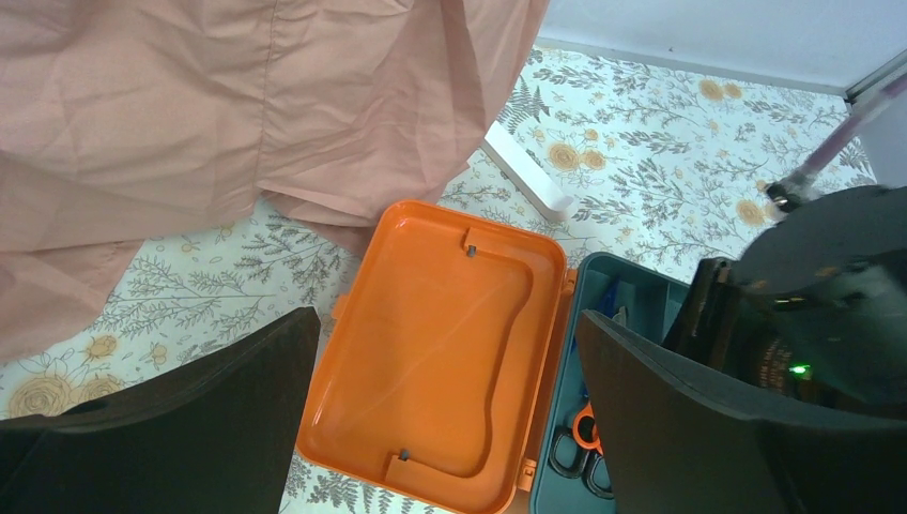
The forward offset of the lid at pixel (424, 390) from the gripper's fingertips along the approach axis is 2.7 inches.
Relative to the gripper, the lid at pixel (424, 390) is on the left.
